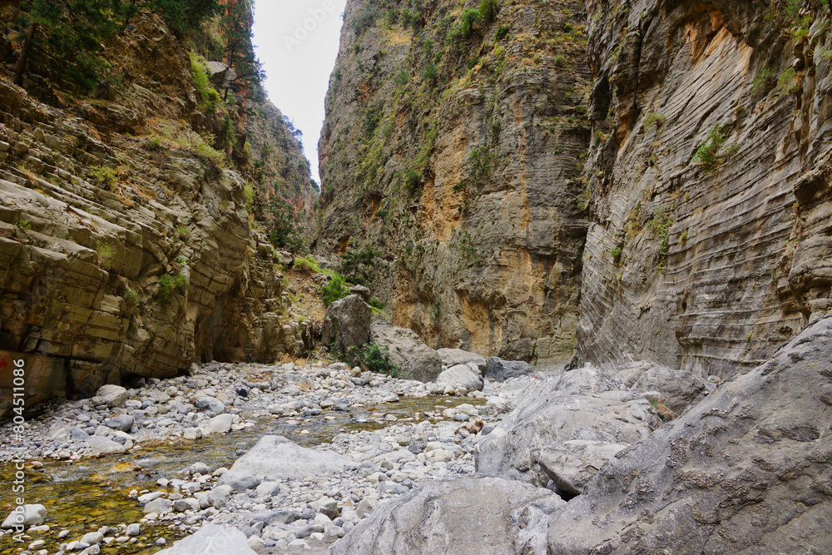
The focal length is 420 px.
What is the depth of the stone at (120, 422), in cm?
592.6
